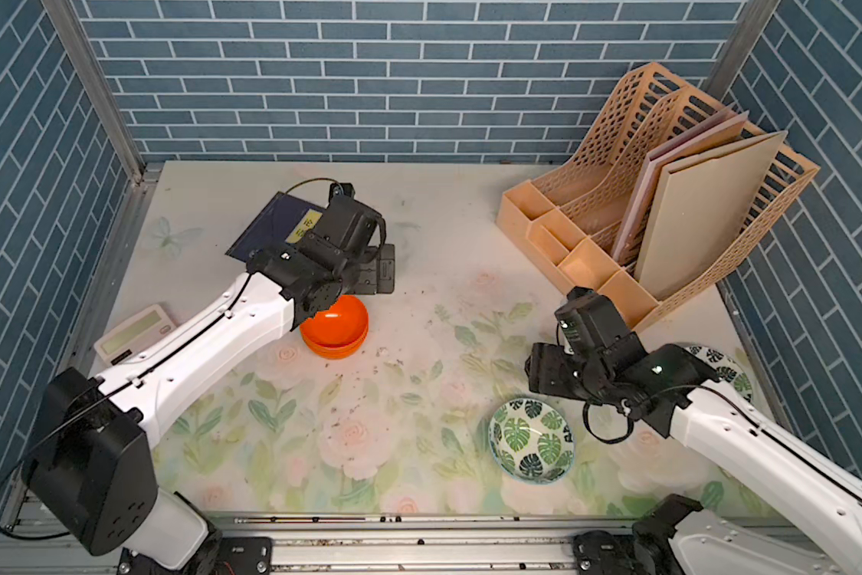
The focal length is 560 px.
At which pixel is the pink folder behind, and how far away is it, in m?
(628, 241), 0.939 m
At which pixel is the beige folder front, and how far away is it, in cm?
(705, 201), 103.7 cm
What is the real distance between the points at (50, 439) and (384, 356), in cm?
58.0
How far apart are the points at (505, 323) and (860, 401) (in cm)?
50.0
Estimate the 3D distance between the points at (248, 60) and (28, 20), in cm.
35.5
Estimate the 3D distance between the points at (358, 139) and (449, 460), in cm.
66.7
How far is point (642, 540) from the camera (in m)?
0.67
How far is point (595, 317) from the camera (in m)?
0.63
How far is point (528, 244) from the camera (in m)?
1.05
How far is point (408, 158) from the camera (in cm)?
126.2
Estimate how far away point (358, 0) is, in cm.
97.4
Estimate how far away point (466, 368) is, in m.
0.94
